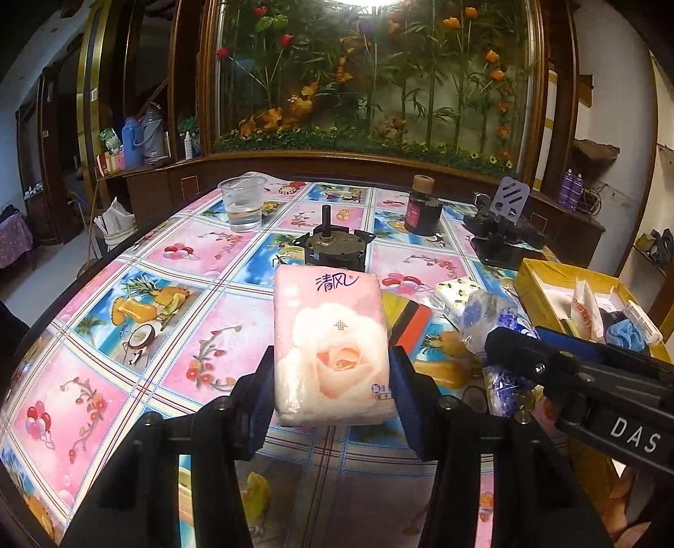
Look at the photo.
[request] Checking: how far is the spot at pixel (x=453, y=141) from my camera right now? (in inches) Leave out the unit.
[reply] 45.9
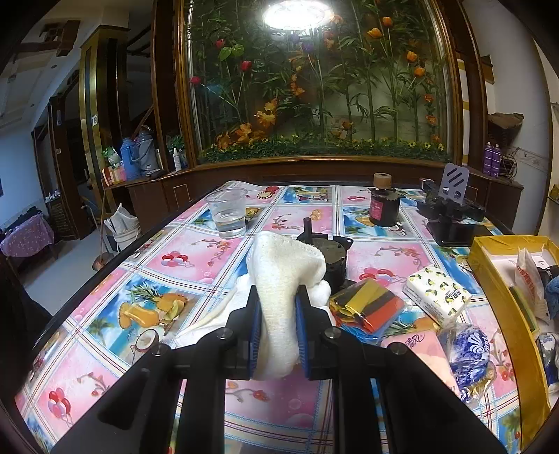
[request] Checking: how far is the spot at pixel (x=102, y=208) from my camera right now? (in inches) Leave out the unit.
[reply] 62.8
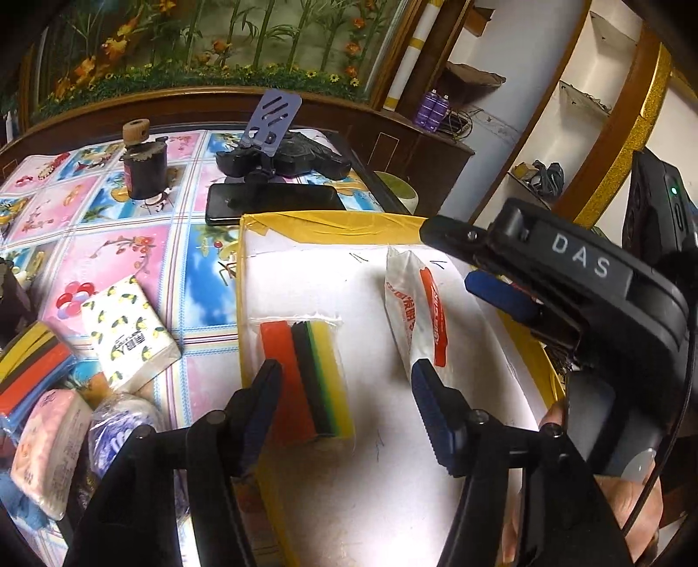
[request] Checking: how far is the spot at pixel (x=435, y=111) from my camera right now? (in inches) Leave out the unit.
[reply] 41.5
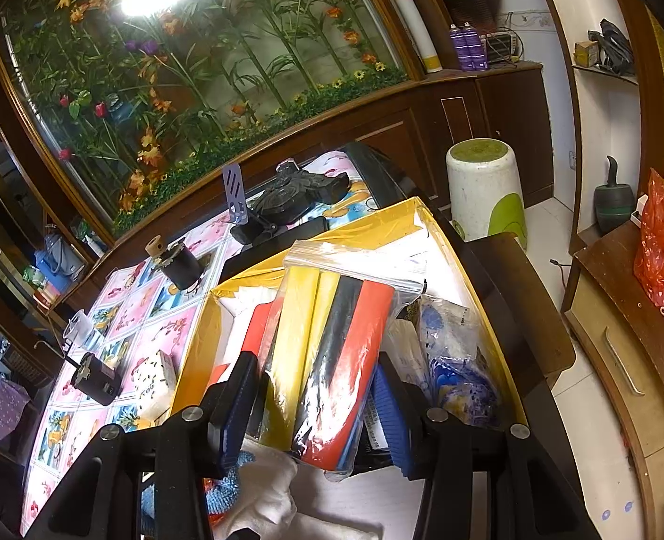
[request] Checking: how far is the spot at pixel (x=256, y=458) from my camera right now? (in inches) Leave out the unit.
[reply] 4.7
